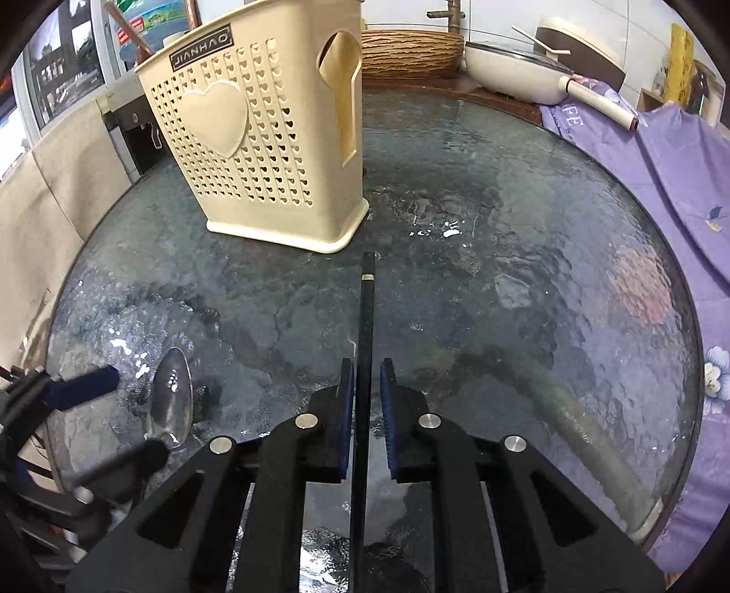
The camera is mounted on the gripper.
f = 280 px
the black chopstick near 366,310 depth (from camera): 14.9 cm
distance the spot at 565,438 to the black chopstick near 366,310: 13.0 cm
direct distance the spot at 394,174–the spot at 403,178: 1.1 cm
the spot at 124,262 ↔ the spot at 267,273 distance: 18.5 cm
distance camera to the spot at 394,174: 24.6 cm
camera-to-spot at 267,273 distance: 17.9 cm
